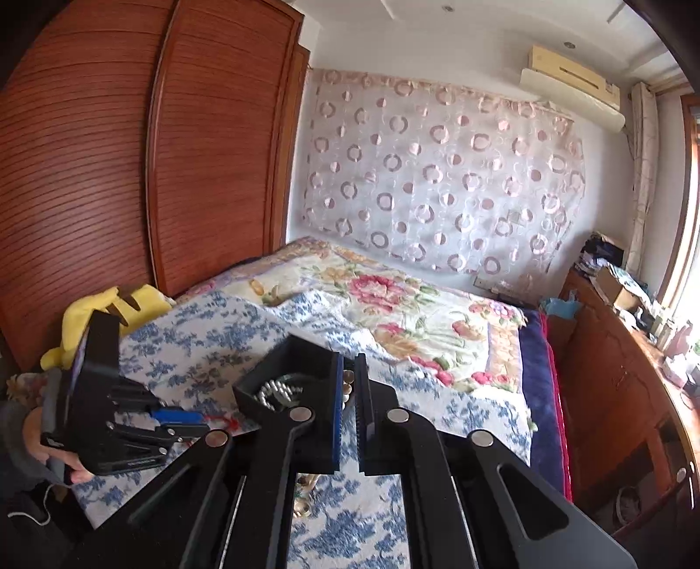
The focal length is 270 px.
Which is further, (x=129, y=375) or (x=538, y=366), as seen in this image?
(x=538, y=366)

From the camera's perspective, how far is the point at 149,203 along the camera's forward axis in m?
0.714

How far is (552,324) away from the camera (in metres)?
1.382

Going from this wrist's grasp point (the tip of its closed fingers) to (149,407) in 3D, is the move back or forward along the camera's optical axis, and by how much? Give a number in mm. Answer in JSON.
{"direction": "forward", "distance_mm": 71}

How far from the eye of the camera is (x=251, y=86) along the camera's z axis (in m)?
0.889

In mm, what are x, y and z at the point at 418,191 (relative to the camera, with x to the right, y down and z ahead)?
(538, -804, 1922)

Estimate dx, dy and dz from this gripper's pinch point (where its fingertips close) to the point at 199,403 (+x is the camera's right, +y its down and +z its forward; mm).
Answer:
(-207, 113, 181)

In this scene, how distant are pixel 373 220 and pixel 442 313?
123.0 centimetres

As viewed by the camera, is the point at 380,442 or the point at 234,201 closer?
the point at 380,442

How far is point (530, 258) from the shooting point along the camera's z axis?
67.67 inches

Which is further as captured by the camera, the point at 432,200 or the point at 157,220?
the point at 432,200

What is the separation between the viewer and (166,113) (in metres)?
0.606

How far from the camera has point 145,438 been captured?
0.159 m

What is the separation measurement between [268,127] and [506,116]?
1644 mm

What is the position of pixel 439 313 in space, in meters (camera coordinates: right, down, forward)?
(0.412, 0.080, 1.176)

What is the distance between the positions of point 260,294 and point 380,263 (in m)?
0.759

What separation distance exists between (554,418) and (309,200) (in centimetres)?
235.1

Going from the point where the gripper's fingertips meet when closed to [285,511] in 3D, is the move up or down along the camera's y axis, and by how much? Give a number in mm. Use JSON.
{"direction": "down", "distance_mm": 17}

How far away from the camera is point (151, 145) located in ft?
2.022

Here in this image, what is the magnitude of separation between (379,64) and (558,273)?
2.208 metres

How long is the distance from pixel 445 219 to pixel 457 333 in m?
1.185

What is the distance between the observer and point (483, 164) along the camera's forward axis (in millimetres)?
1632

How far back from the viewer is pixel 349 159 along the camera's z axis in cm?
202.1

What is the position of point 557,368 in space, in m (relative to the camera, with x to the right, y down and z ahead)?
(1.441, 0.502, 1.394)

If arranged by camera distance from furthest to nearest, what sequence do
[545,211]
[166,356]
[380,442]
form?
[545,211] → [166,356] → [380,442]

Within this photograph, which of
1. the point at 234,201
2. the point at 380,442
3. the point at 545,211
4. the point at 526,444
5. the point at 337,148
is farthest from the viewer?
the point at 337,148

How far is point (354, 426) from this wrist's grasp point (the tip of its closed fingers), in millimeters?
242
